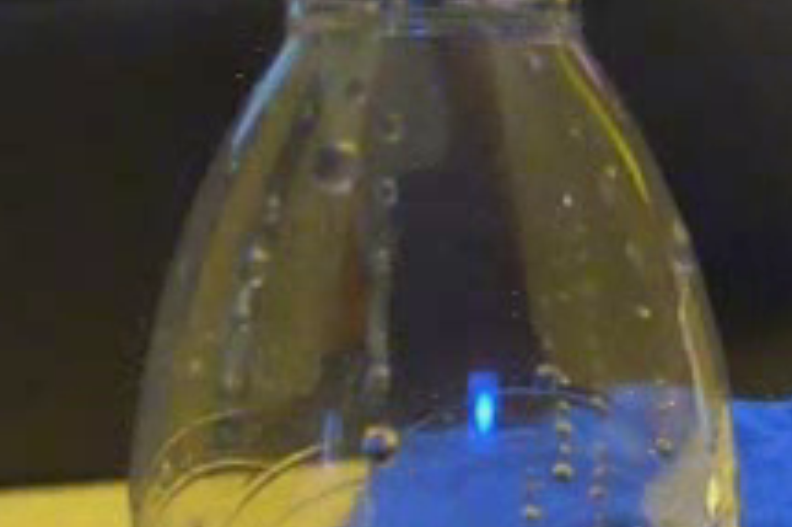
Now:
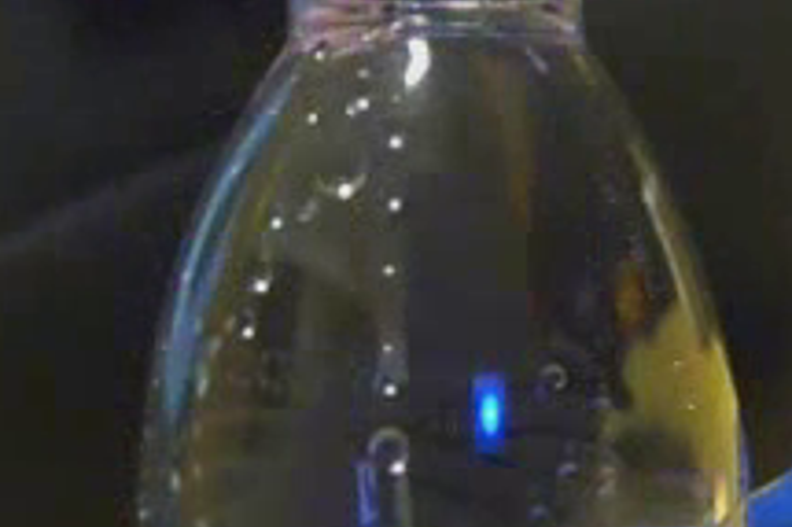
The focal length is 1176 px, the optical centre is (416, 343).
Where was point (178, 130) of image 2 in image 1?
out of view
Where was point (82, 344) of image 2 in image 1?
hidden
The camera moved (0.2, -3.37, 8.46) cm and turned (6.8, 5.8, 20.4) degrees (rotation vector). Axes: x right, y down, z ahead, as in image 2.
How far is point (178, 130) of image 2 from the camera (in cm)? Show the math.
Same point in image 1: out of view, so can't triangulate
Depth by eye ≈ 38.0 cm
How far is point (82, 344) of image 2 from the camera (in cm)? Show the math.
Same point in image 1: hidden, so can't triangulate
Depth by eye ≈ 39.2 cm
